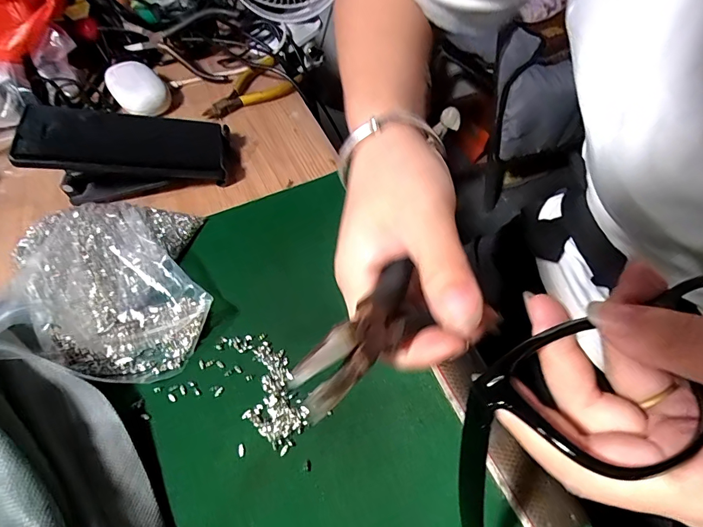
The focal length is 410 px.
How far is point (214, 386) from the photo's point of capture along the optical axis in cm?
27.9

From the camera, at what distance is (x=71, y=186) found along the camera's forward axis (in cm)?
38.8

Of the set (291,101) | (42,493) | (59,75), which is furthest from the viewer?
(59,75)

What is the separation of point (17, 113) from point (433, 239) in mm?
534

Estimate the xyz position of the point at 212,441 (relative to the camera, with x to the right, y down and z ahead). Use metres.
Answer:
(-0.088, 0.112, 0.260)

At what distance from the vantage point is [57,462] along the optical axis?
0.763 ft

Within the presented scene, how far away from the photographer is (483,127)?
1.511 metres

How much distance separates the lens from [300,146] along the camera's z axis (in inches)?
16.58

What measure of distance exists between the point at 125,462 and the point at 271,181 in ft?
0.836

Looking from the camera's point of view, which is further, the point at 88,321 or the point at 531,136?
the point at 531,136

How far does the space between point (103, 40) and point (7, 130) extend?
162 millimetres

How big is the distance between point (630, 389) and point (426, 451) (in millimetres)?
130

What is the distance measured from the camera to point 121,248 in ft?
1.065

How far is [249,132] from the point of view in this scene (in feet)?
1.454

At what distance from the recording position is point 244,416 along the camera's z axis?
0.265 meters

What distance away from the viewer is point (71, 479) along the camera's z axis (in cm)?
22.8

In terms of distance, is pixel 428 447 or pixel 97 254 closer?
pixel 428 447

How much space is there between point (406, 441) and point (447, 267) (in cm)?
14.3

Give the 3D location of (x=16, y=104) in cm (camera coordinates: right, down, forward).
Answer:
(-37.5, -17.7, 46.2)

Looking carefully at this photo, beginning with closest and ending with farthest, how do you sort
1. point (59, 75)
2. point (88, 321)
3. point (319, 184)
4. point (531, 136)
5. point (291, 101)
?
point (88, 321), point (319, 184), point (291, 101), point (59, 75), point (531, 136)

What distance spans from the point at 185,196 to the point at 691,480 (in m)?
0.398

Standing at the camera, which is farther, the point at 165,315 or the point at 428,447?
the point at 165,315

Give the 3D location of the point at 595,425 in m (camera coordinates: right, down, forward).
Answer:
(0.083, 0.055, 0.140)
